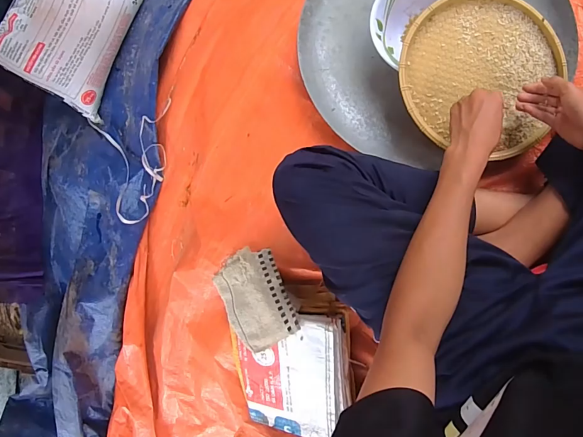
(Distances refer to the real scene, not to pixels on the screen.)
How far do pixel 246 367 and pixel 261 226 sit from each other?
0.283 m

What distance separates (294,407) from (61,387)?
699 mm

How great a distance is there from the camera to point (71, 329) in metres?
0.883

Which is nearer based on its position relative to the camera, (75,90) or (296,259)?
(296,259)

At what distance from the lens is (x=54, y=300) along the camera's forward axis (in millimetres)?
1048

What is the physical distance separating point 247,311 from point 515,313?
47.4 cm

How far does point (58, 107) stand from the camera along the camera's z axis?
3.097 ft

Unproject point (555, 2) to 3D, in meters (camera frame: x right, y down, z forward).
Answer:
(0.431, -0.373, 0.469)

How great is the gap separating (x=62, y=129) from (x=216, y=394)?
2.701ft

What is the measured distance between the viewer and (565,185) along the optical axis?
42.7cm

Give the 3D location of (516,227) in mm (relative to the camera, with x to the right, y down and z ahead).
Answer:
(319, 17, 488)

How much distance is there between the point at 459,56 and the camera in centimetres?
51.3

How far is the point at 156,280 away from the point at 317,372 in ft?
1.649

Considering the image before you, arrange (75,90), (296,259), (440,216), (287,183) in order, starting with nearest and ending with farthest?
(440,216) < (287,183) < (296,259) < (75,90)

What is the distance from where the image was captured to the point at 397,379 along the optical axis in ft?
1.008

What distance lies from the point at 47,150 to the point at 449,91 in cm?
103.9

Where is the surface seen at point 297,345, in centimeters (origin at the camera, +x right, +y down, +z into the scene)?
(0.3, 22.5, 66.7)

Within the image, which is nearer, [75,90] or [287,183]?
[287,183]

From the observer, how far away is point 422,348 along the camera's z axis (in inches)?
13.84

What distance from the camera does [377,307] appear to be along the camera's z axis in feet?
1.539

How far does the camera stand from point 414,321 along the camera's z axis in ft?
1.243

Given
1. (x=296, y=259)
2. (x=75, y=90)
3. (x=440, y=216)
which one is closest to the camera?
(x=440, y=216)

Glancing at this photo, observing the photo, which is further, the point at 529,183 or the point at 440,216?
the point at 529,183
